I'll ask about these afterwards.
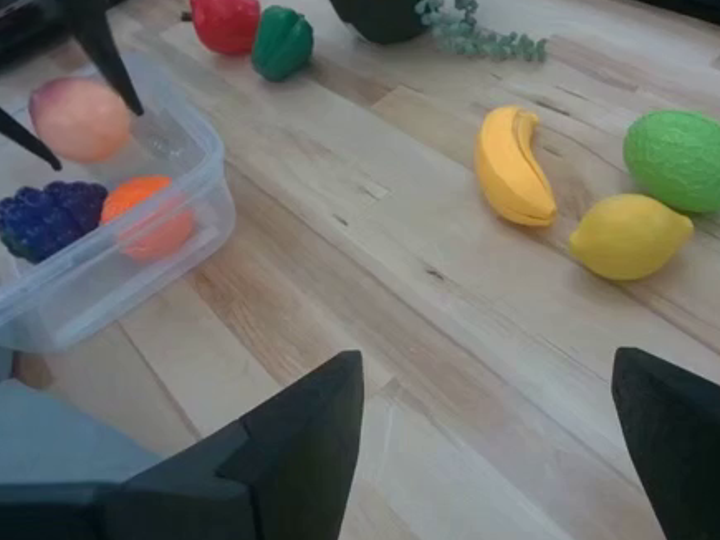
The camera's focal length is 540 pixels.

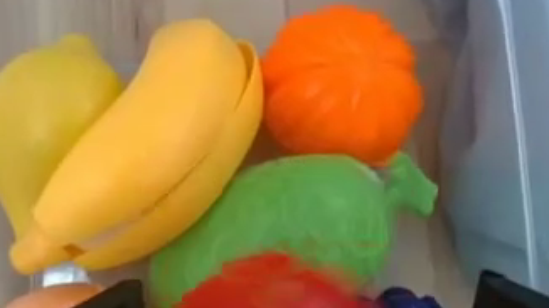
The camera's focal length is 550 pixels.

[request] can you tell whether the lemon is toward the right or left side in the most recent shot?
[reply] left
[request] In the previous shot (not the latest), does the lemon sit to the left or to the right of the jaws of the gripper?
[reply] right
